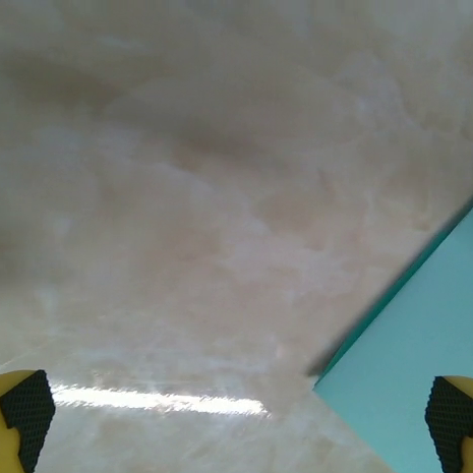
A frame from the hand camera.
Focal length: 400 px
### Please say whether the thin turquoise paper sheet located at (467, 295) lies to the right of the robot's hand. (yes/no)
yes

### The thin turquoise paper sheet located at (467, 295): how far in front of the fingers, along the direction the hand points, in cm?
Close to 10.0 centimeters.

